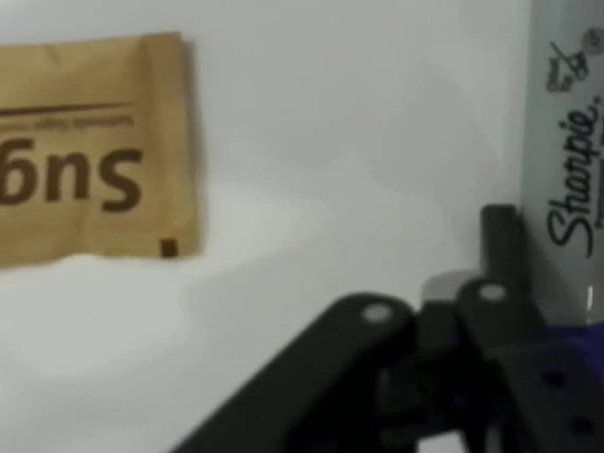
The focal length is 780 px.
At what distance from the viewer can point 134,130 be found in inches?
6.70

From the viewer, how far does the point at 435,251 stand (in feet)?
0.565

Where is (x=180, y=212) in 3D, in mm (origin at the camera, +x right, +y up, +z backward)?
(-25, 3, -174)

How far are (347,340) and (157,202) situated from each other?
0.073 m

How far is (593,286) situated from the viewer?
0.158m

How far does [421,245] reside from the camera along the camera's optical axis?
0.564ft

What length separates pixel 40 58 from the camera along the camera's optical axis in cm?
16.9

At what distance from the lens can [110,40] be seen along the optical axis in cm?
16.6

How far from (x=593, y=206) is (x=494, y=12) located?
4.6cm

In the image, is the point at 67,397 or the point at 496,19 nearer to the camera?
the point at 496,19

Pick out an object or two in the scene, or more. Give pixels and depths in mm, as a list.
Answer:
- sugar packet (37, 158): 174 mm
- marker (578, 94): 148 mm

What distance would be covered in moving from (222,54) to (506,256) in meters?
0.072

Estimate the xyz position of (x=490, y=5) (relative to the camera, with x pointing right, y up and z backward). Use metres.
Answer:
(0.039, 0.046, -0.156)

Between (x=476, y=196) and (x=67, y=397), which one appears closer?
(x=476, y=196)

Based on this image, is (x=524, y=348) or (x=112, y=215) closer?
(x=524, y=348)

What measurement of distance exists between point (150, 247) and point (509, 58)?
87 millimetres

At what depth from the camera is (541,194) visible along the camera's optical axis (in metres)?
0.155

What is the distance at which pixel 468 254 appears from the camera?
17.2 cm
